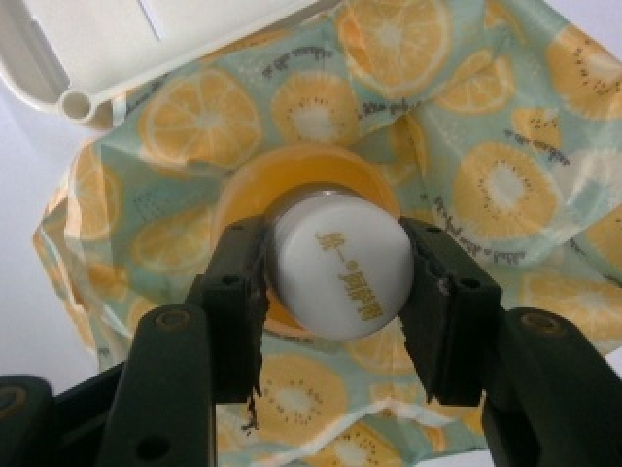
1. How far is the spot at pixel <449, 343> from the spot at pixel <16, 333>? [meters]
0.247
2. Is the spot at pixel <486, 121> more than 0.085 m from where the picture was taken? (yes/no)
yes
3. Is the spot at pixel <224, 263> at a shallower depth than the spot at pixel <16, 333>? (yes/no)
yes
4. If I'm looking through this camera, how far away is the spot at pixel <282, 359>? [meters]
0.187
5. Tell me the distance from the viewpoint to the spot at pixel <263, 376>. [meters]
0.191
6. Which is farther out, the spot at pixel <484, 224> or the spot at pixel <449, 343>?
spot at pixel <484, 224>
7. Using depth, how far is the spot at pixel <224, 263> from the spot at pixel <484, 224>? [meters]
0.155
